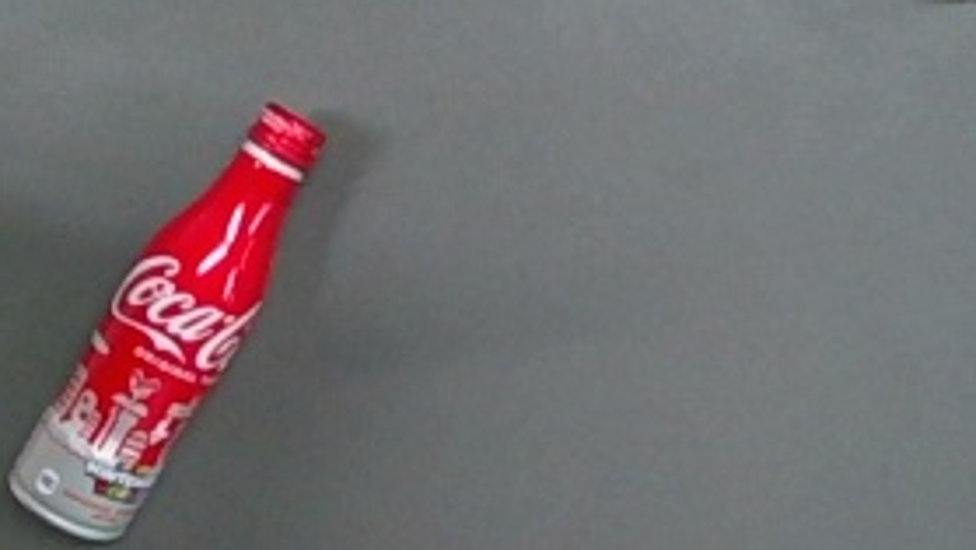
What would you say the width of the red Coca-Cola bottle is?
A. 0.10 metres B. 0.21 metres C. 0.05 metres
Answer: C
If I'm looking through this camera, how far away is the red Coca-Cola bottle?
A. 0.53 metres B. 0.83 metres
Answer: A
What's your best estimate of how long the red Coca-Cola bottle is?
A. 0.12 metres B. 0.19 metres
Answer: B
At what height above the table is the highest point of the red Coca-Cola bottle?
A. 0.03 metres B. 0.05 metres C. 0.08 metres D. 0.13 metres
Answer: B
